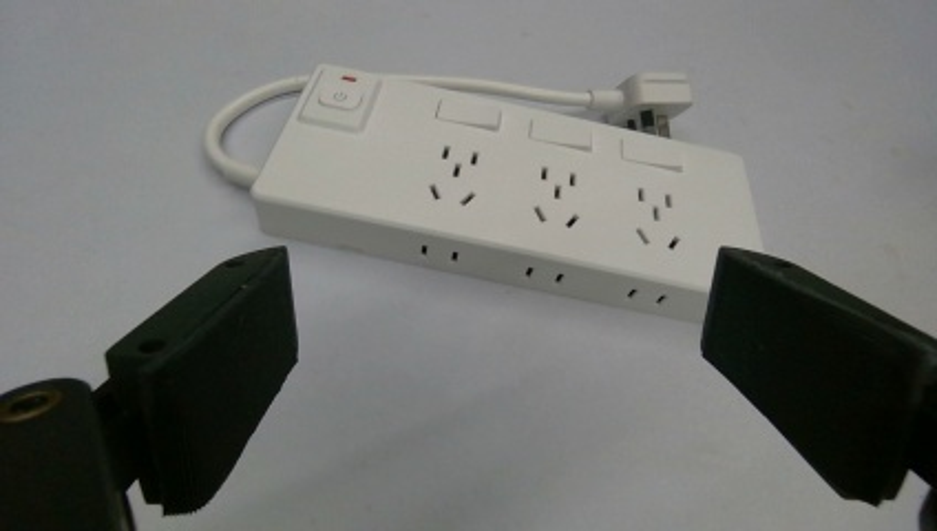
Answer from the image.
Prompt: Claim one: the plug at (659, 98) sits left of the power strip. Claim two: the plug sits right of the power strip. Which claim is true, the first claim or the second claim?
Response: The second claim.

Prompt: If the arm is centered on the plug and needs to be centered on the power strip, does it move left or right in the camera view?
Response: Left.

